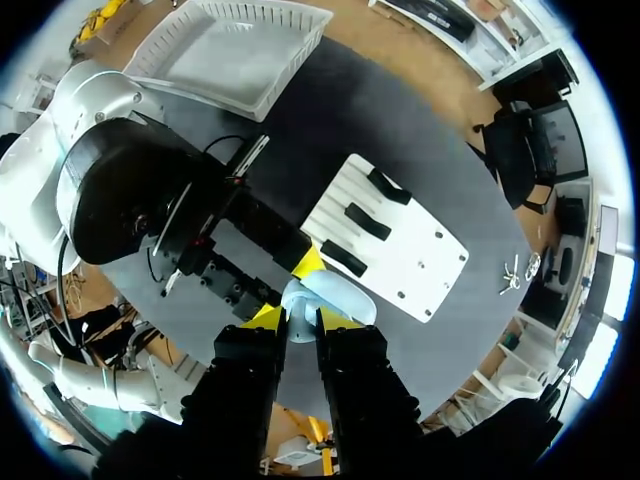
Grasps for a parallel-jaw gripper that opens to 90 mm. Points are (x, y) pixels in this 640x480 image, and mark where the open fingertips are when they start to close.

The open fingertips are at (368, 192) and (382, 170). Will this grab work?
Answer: Yes

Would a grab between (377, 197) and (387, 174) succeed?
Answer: Yes

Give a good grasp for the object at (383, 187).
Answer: [[377, 199], [391, 177]]

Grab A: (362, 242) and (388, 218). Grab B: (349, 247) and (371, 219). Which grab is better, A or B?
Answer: A

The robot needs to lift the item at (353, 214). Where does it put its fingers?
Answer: [[355, 233], [371, 209]]

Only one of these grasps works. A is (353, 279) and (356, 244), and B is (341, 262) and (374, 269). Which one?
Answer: A

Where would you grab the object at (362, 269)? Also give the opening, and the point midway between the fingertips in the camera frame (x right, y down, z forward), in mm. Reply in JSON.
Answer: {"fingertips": [[341, 279], [364, 246]], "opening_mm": 59, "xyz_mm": [65, 45, 304]}

